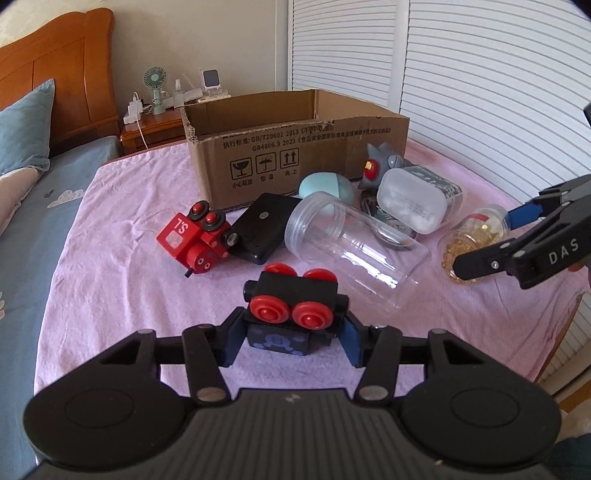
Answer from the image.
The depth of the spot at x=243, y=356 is 15.1 cm.
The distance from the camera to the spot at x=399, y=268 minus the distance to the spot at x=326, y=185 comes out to -9.3 cm.
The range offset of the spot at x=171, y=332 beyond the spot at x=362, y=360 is 6.4 cm.
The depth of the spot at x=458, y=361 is 7.6 cm.
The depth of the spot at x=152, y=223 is 25.1 cm.
